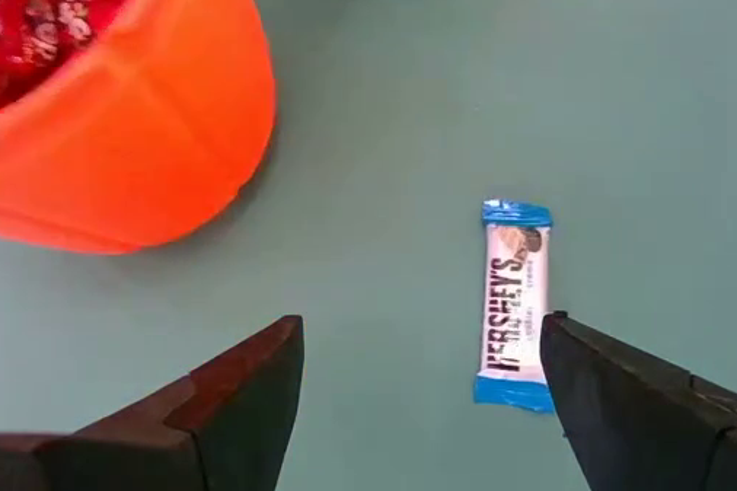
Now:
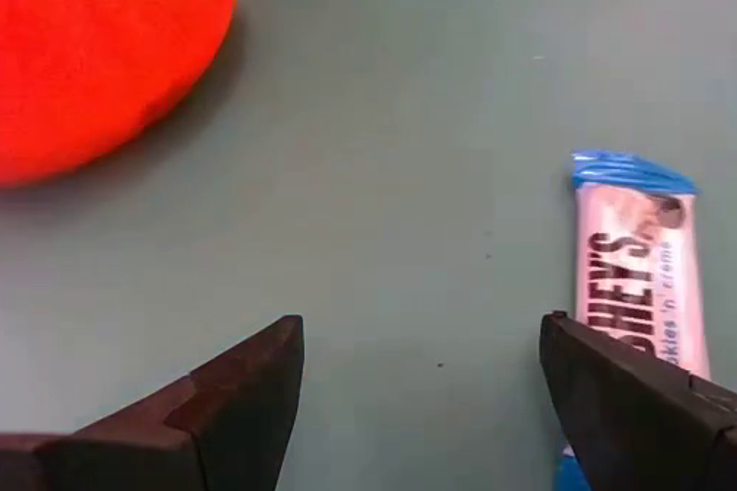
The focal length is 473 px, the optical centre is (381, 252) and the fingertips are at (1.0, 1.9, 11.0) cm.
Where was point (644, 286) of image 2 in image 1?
[517, 288]
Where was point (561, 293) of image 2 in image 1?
[477, 293]
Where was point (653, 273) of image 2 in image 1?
[522, 279]
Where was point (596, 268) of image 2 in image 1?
[494, 279]
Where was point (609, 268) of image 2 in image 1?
[500, 279]
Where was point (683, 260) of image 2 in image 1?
[539, 272]
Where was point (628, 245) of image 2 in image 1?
[510, 264]
